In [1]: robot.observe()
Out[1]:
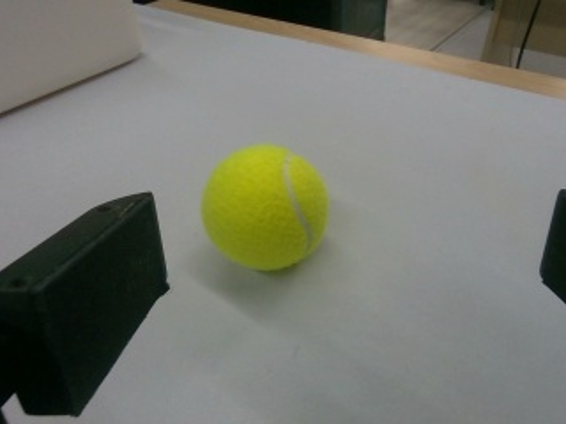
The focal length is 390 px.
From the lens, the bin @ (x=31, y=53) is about 0.345 m away.
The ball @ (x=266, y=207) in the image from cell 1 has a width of 0.062 m.
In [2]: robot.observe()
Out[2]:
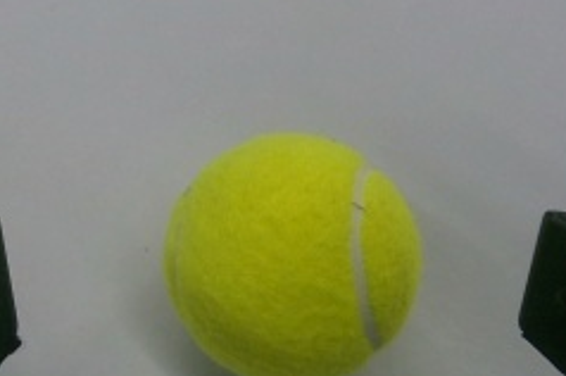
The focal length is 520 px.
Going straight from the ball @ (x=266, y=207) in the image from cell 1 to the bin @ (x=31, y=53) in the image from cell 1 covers 0.325 m.
